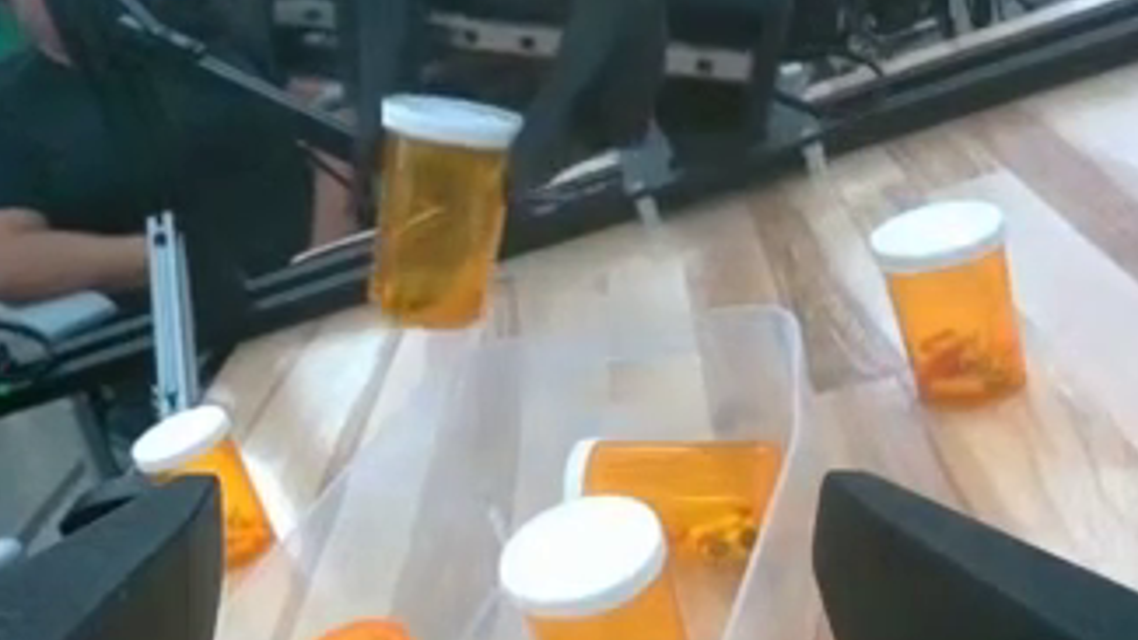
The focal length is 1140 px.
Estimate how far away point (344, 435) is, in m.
0.613
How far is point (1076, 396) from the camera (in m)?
0.402
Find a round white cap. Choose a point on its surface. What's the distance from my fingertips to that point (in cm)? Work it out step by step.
Where the fingertips would meet: pixel (527, 520), depth ≈ 10.9 cm
Round white cap: pixel (460, 124), depth ≈ 33.0 cm
Forward = object depth - fingertip depth = 33.0 - 10.9 = 22.1 cm
Right of the fingertips ≈ 0.2 cm
Down from the fingertips ≈ -7.7 cm
Distance = √(forward² + right² + down²) = √(22.1² + 0.2² + (-7.7)²) = 23.4 cm
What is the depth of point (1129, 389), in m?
0.395
